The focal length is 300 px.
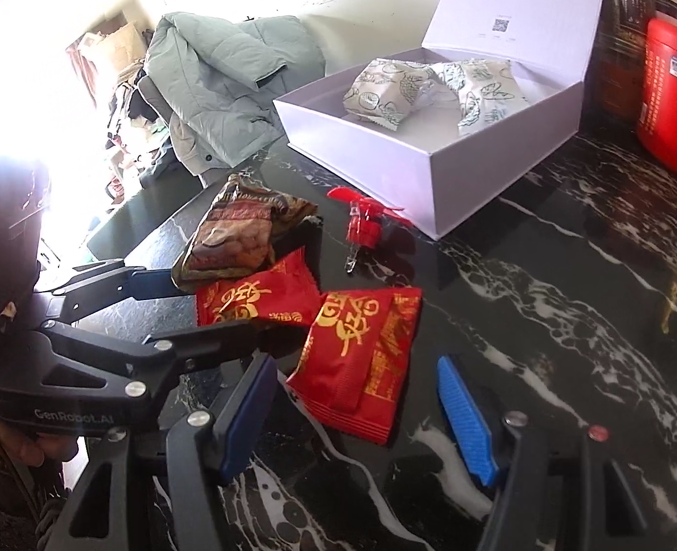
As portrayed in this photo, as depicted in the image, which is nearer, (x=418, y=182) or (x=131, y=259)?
(x=418, y=182)

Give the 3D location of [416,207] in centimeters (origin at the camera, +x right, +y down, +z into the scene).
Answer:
(4.7, -4.1, 17.5)

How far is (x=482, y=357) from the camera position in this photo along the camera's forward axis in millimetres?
127

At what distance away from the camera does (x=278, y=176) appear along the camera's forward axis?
28.2 cm

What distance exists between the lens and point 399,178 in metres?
0.171

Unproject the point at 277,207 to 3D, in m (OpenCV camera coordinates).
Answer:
(-0.038, -0.042, 0.182)

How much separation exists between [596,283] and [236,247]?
0.211m

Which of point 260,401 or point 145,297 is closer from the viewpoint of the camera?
point 260,401

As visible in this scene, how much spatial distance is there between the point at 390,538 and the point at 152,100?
3.044 feet

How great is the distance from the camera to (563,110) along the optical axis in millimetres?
173

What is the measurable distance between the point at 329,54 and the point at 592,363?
0.959 meters

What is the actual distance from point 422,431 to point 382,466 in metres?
0.023

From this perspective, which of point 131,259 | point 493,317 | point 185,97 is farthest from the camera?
point 185,97

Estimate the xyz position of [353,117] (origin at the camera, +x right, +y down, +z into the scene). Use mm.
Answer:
(15, -181, 314)

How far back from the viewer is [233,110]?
0.657m

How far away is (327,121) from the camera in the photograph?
201 millimetres

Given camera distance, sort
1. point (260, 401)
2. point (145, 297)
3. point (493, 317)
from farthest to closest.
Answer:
point (145, 297) → point (493, 317) → point (260, 401)

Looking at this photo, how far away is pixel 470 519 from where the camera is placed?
0.276 ft

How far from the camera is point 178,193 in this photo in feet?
2.983

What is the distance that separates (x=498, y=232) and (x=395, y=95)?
177mm

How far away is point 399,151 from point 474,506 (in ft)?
0.577

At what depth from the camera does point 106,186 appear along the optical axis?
7.199 feet

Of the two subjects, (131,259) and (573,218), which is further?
(131,259)
